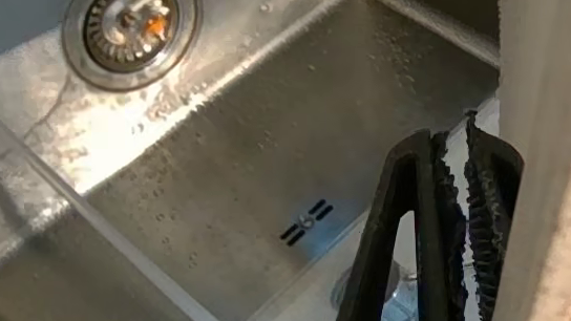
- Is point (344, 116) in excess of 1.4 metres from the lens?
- no
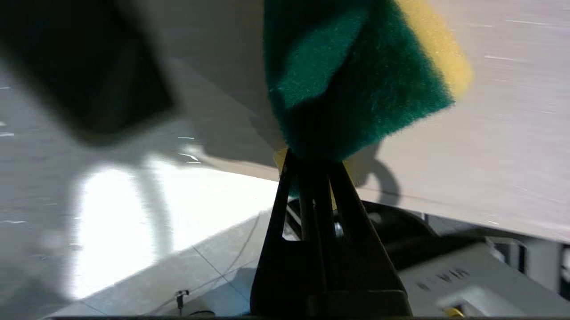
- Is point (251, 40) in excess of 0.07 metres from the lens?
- yes
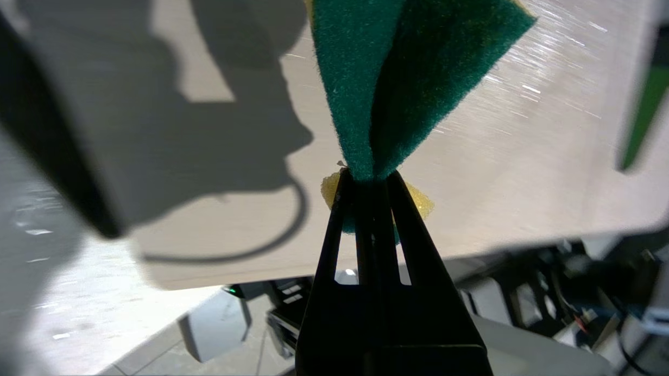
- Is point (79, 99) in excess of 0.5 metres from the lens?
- no
